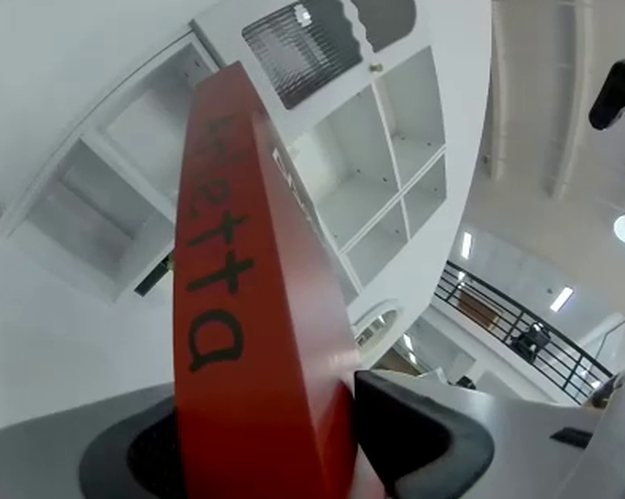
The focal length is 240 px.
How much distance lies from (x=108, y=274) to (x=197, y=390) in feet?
2.05

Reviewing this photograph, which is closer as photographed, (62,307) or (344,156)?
(62,307)

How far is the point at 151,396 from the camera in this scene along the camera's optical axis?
0.05m

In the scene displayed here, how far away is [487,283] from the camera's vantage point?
4.12 metres

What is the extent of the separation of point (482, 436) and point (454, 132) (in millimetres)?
1452

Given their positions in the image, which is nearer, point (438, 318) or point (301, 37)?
point (301, 37)

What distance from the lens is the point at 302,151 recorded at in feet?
2.61

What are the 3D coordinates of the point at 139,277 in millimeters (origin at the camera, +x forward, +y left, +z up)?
(422, 359, -56)

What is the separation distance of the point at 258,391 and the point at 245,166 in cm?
7.4

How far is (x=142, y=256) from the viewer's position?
0.47m

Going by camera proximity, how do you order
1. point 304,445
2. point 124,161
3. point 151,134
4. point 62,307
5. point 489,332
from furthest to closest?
point 489,332, point 151,134, point 124,161, point 62,307, point 304,445

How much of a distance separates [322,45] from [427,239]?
1392 millimetres

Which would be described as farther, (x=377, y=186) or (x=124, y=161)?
(x=377, y=186)

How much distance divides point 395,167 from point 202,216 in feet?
2.56

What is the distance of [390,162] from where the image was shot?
744mm

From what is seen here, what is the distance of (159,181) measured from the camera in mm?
568

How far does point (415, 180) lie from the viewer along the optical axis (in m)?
0.86

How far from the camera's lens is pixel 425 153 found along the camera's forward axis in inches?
34.80

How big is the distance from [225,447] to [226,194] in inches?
3.02

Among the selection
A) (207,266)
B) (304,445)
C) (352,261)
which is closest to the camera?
(304,445)

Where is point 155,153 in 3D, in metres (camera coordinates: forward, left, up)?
(0.529, 0.405, 0.259)

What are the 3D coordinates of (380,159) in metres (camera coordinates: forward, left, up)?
(0.766, -0.228, 0.296)

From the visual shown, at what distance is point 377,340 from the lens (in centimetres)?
207.2
